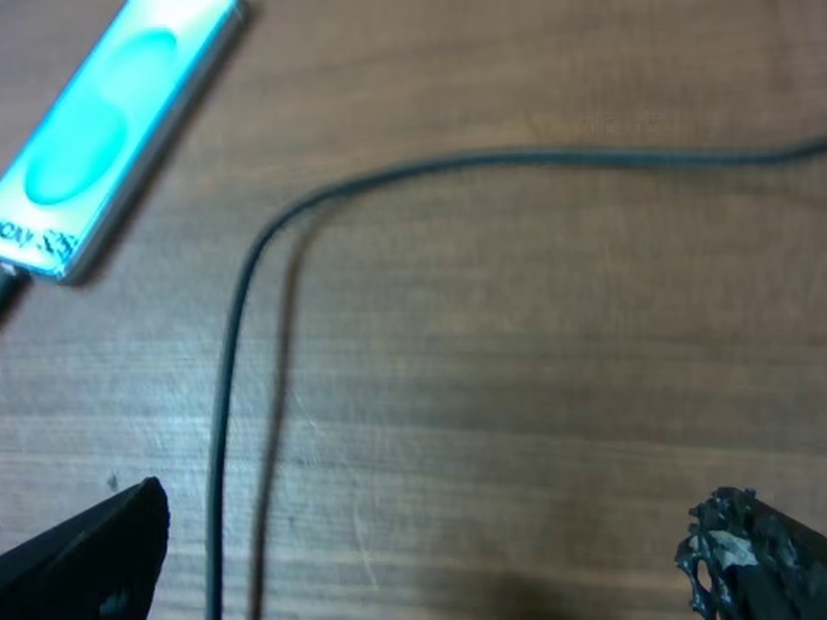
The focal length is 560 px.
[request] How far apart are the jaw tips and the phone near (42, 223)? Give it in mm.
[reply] 201 millimetres.
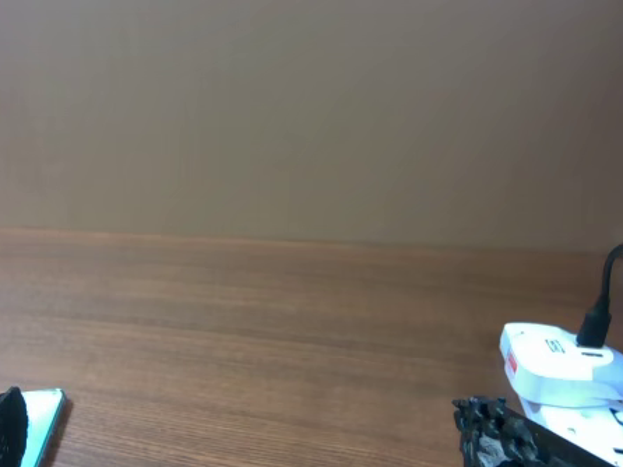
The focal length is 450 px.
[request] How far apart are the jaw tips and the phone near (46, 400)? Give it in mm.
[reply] 315 millimetres.
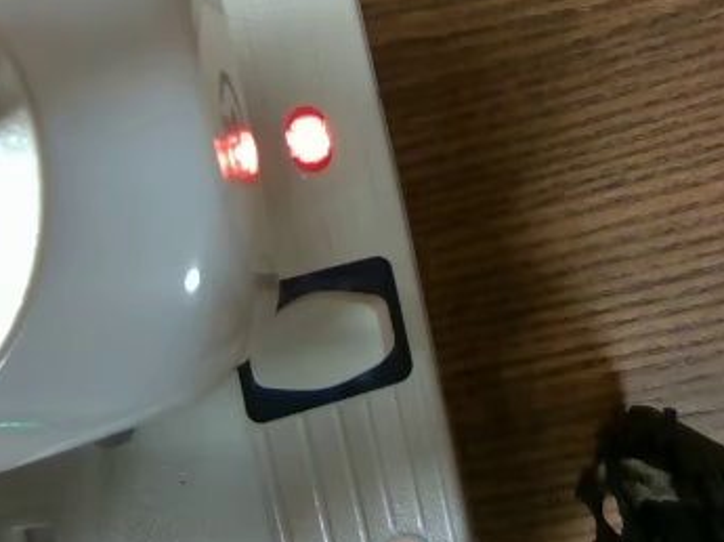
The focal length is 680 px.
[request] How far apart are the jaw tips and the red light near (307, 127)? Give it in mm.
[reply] 44 millimetres.
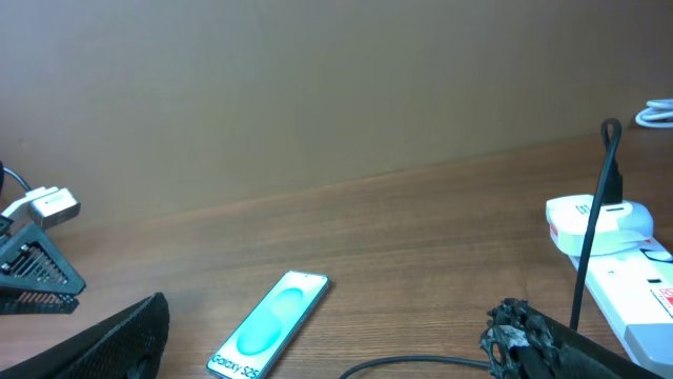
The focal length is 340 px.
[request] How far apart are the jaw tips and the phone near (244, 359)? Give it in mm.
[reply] 276 millimetres.
